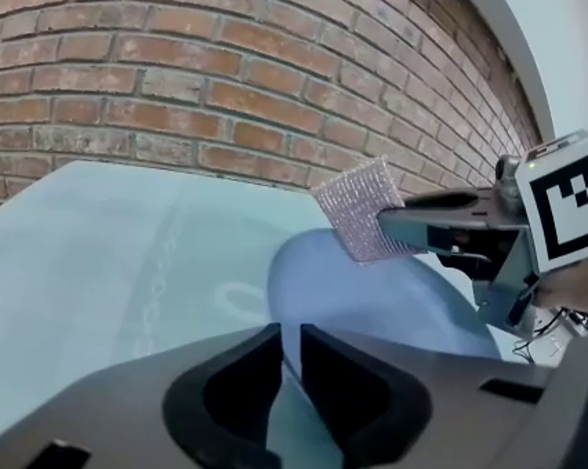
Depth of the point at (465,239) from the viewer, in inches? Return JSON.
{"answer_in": 5.2}
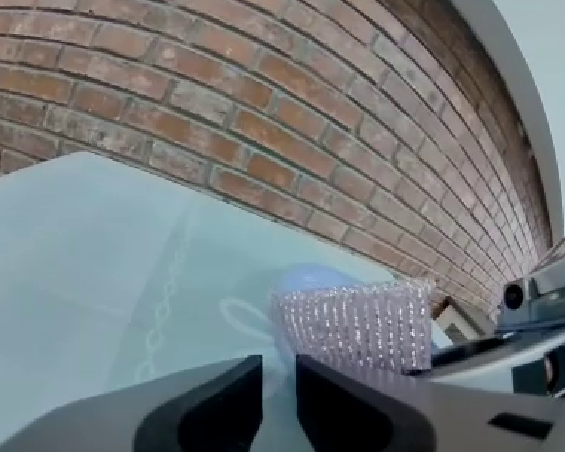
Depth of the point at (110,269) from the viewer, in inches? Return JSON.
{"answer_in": 6.0}
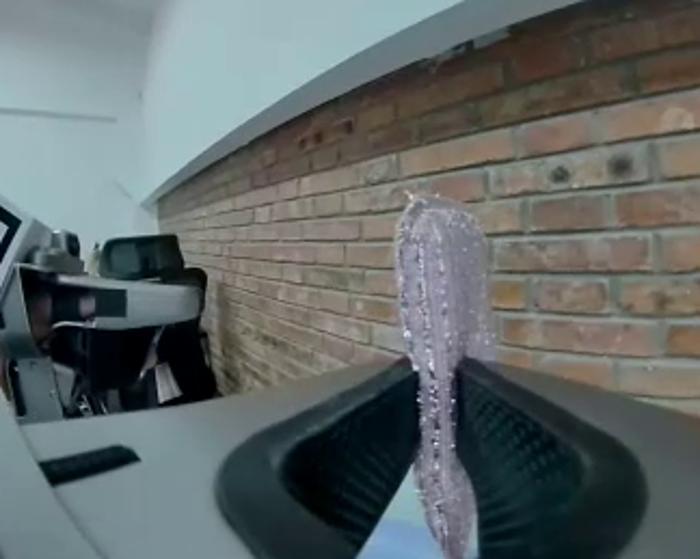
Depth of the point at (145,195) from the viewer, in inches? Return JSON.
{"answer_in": 87.5}
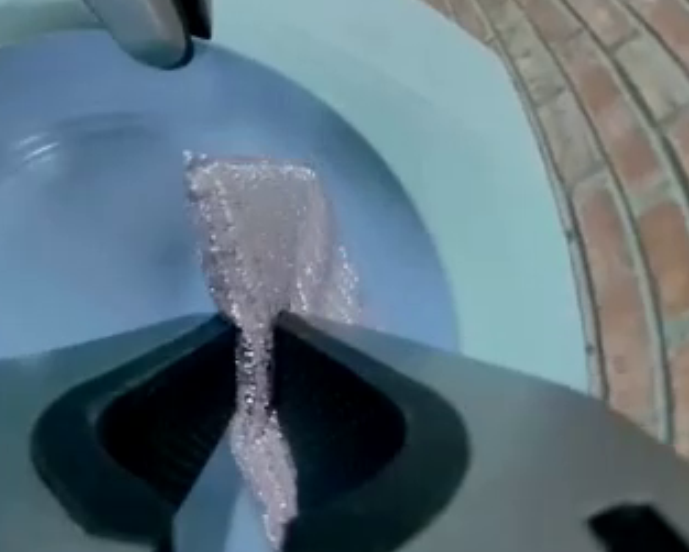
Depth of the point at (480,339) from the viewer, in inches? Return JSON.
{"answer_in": 8.7}
